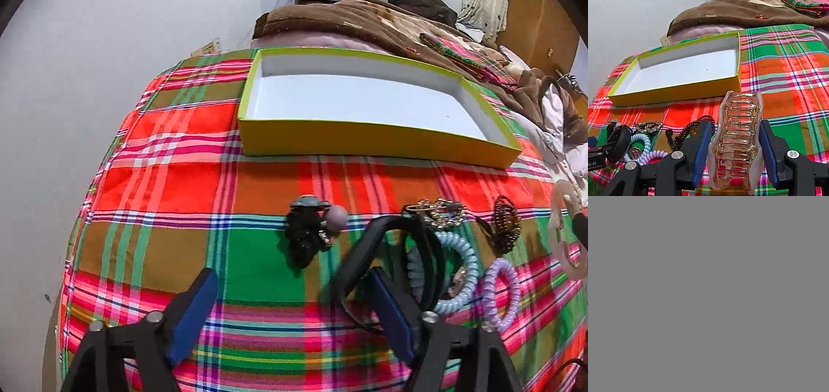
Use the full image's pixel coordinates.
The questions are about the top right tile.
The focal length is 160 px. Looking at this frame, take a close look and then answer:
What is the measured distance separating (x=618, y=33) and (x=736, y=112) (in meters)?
1.127

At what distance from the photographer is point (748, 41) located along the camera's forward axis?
329mm

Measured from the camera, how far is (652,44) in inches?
46.72

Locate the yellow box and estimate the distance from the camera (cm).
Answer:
(680,89), 23.8 cm

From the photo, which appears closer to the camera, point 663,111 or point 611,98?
point 663,111

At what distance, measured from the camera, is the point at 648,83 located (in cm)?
33.4

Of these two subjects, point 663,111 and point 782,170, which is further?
point 663,111

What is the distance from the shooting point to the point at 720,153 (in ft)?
0.339

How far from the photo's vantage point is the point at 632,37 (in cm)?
102.0

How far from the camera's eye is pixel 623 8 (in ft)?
2.880

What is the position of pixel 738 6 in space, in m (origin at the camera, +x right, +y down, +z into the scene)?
(0.112, -0.367, 0.556)

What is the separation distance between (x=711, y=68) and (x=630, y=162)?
0.242 m

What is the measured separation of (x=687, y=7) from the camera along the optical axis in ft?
4.645

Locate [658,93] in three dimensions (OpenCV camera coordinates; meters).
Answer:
(-0.083, -0.006, 0.253)

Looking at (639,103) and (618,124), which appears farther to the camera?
(639,103)

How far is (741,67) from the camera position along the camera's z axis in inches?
10.71

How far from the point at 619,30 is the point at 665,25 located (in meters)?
0.454

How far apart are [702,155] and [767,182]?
0.090 m
